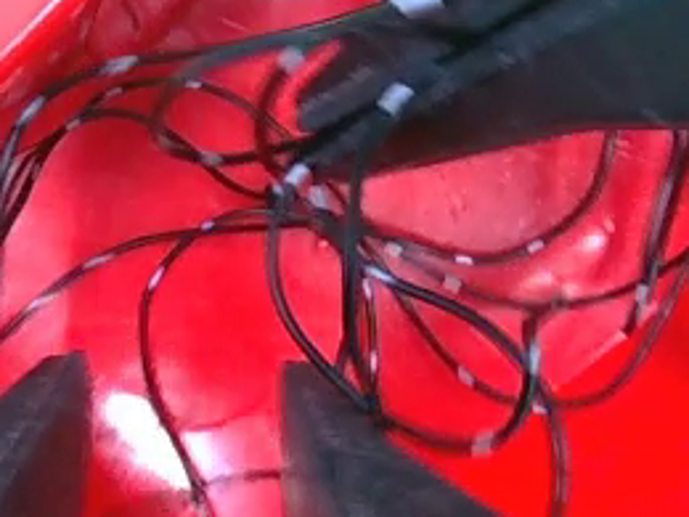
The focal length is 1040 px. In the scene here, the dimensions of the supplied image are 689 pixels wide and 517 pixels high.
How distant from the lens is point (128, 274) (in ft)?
0.613

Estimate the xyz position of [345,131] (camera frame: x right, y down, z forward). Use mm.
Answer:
(0, -14, 118)

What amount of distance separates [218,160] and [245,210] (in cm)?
1.0

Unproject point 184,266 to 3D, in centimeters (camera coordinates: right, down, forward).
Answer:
(-3.0, 0.1, 18.8)

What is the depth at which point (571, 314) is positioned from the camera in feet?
0.639

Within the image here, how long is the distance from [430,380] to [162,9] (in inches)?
3.24

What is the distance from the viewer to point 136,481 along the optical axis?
0.195 meters

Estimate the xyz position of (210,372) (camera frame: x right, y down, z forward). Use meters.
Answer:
(-0.025, 0.021, 0.192)

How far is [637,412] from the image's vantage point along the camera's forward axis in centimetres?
19.1

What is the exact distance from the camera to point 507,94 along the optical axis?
9.8 cm

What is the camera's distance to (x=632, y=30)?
8.4cm

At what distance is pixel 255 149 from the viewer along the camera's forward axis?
184mm

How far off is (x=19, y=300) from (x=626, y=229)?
111 millimetres

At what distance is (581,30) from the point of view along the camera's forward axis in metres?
0.088

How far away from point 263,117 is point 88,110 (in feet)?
0.100

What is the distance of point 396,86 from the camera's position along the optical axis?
10.9 cm

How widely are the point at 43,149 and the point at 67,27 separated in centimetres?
6.7
